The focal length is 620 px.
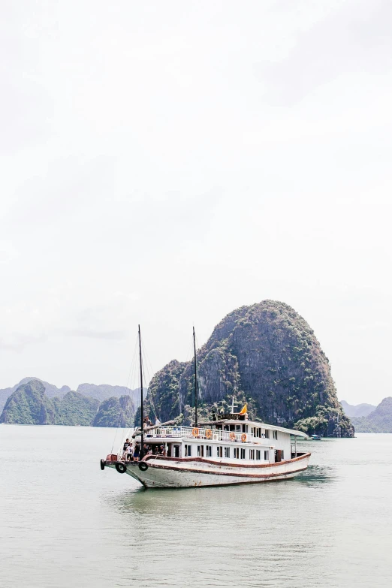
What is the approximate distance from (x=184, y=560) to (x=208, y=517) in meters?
8.63

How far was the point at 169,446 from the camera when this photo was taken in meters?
41.8

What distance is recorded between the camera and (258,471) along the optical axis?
45.2 metres

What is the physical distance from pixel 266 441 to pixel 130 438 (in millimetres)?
10532

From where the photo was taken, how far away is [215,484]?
4172cm

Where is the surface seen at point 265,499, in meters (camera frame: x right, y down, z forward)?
(4.20, 12.44, 37.75)

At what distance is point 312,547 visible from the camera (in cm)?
2508

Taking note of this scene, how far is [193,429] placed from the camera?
43312 millimetres

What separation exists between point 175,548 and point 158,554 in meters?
0.97

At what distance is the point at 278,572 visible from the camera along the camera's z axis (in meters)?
21.1

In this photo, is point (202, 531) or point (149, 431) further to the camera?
point (149, 431)

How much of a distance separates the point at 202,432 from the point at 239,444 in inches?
112

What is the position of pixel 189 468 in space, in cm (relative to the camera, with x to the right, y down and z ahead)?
(-41, 1124, 4012)

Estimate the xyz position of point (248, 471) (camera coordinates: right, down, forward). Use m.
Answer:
(3.76, 12.58, 44.31)

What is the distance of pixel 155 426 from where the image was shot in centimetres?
4366

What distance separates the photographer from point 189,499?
36.6m

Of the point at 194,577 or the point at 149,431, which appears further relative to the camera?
the point at 149,431

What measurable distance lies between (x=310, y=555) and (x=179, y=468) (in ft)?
55.3

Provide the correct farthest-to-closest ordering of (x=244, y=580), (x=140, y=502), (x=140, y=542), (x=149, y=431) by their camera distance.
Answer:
(x=149, y=431) > (x=140, y=502) > (x=140, y=542) > (x=244, y=580)

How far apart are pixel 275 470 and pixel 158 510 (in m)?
16.5

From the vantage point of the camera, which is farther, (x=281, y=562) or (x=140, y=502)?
(x=140, y=502)

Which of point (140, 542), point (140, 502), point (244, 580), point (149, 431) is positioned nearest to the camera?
point (244, 580)

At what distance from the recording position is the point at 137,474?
39.5 metres
